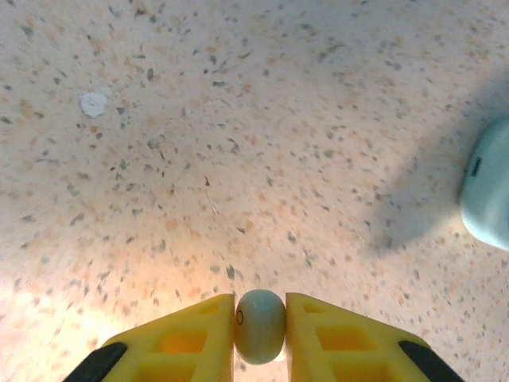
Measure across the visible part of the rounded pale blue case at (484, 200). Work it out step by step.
Actual size ≈ 4.8 cm
Edge pixels: (484, 132), (484, 242)
Apparent size = 242 - 132 = 110 px
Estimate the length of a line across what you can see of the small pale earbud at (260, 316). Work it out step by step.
Actual size ≈ 2.0 cm
Edge pixels: (260, 290), (260, 364)
Apparent size = 364 - 290 = 74 px
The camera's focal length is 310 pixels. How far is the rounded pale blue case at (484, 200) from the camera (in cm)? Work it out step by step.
Distance = focal length · actual size / apparent size = 310 · 4.8 / 110 = 13.5 cm
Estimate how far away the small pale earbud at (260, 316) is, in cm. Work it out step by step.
Distance = focal length · actual size / apparent size = 310 · 2.0 / 74 = 8.4 cm
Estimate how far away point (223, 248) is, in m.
0.113
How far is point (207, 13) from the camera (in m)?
0.102
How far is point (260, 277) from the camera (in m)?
0.118
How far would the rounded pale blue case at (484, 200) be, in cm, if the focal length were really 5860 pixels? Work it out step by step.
Distance = focal length · actual size / apparent size = 5860 · 4.8 / 110 = 255.7 cm
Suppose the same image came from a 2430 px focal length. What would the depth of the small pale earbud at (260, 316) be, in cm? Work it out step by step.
Distance = focal length · actual size / apparent size = 2430 · 2.0 / 74 = 65.7 cm
